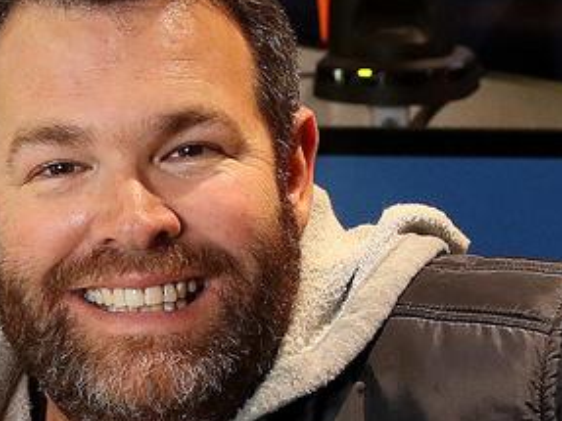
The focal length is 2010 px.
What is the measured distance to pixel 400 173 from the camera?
2209mm

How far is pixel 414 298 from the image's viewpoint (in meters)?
1.39

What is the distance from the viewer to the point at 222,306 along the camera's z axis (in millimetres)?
1349

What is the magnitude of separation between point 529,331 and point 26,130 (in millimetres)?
368

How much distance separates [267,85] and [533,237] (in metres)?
0.85

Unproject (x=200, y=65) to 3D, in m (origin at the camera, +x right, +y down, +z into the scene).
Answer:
(-0.05, -0.10, 1.36)

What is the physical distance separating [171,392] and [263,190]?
0.49 ft

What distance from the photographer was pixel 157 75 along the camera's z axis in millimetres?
1350

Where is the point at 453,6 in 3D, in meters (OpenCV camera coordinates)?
(0.22, -0.26, 2.61)

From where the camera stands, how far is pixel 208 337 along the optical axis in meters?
1.35

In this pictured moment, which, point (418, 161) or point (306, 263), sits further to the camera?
point (418, 161)

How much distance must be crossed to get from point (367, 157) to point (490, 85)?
841mm

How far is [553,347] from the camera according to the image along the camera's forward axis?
128 cm

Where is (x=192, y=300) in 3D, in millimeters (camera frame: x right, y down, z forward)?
(-59, 61, 1352)

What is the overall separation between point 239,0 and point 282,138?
100 mm

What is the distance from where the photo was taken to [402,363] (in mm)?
1356

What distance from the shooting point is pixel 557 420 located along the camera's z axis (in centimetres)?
126

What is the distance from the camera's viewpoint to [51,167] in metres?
1.37

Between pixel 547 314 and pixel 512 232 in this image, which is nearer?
pixel 547 314

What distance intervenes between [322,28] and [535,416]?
2006 millimetres
